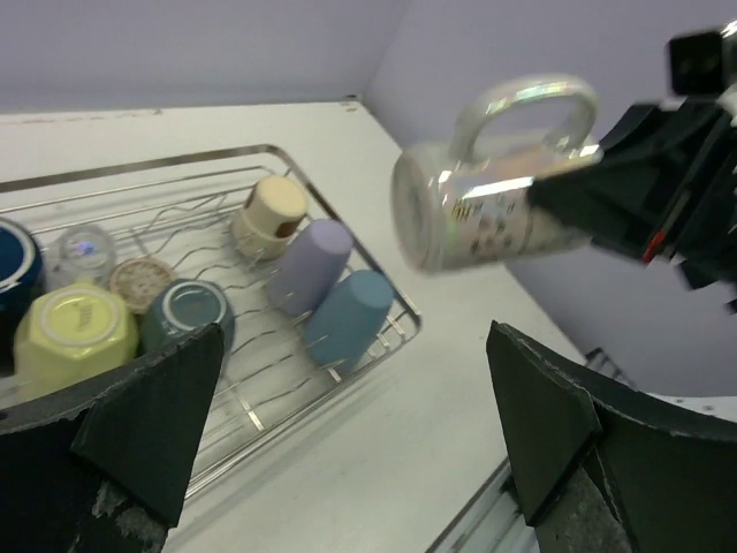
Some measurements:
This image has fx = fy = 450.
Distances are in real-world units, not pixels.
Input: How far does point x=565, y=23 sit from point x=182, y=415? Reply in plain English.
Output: About 836 millimetres apart.
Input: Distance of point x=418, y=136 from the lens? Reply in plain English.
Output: Point x=418, y=136 sits about 971 millimetres away.
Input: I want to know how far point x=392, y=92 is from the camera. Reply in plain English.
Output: Roughly 983 millimetres from the viewpoint.
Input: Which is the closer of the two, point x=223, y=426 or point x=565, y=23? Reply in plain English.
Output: I'd say point x=223, y=426.
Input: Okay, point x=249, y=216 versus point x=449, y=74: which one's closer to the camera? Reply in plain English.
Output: Pretty sure it's point x=249, y=216.
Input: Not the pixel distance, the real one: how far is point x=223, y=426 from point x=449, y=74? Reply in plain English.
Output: About 762 millimetres.
